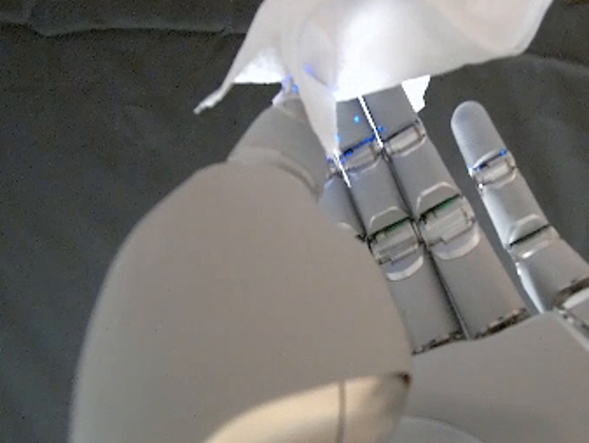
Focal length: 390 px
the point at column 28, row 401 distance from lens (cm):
82.6
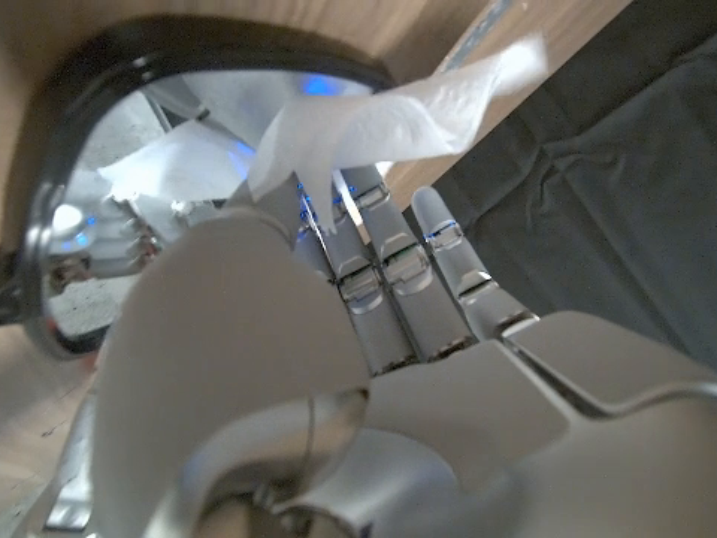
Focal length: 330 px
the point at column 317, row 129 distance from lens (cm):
9.7
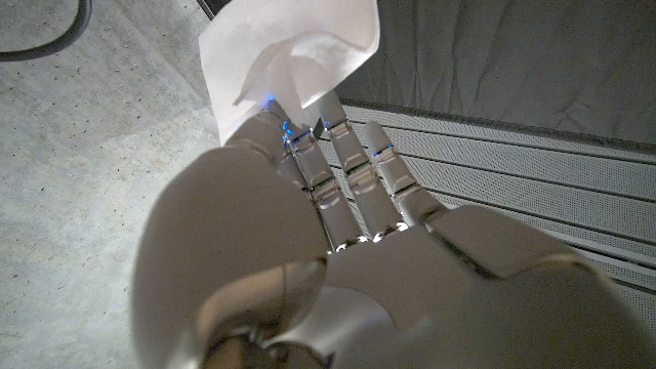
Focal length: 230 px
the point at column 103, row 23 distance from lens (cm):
68.6
